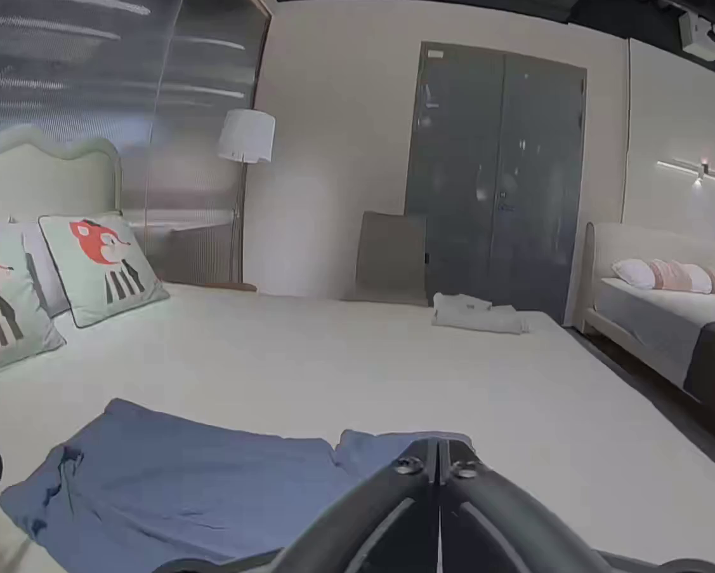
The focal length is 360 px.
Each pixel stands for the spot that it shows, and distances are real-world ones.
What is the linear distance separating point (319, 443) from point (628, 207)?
10.385 ft

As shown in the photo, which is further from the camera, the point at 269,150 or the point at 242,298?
the point at 269,150

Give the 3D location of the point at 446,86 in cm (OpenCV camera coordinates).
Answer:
(64.2, -162.6, 256.9)

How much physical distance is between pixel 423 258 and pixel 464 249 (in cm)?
95.7

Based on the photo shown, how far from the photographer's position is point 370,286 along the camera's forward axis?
6.575 ft

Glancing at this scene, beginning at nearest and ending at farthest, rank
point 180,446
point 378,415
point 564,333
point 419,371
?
point 180,446 → point 378,415 → point 419,371 → point 564,333

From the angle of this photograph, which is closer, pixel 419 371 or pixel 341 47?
pixel 419 371

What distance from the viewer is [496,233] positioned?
107.37 inches

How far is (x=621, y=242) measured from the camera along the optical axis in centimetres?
233.5

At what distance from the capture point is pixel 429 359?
82.8cm

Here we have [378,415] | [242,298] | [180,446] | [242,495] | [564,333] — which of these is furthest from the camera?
[242,298]

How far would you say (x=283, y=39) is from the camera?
8.886 ft

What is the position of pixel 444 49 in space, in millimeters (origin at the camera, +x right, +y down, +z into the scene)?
(609, -1962, 2506)

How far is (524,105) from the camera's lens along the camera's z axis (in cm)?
248.2

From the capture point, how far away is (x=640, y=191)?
7.790 feet

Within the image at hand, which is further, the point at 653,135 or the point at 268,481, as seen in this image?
the point at 653,135

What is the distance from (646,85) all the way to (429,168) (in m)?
2.224

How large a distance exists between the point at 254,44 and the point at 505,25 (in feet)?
7.049

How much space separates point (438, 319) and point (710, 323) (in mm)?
1391

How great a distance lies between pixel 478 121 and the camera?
101.54 inches

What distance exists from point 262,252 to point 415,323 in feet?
7.102

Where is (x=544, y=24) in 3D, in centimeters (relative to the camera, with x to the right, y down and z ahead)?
(147.3, -232.3, 229.5)

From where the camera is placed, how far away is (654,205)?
2364mm
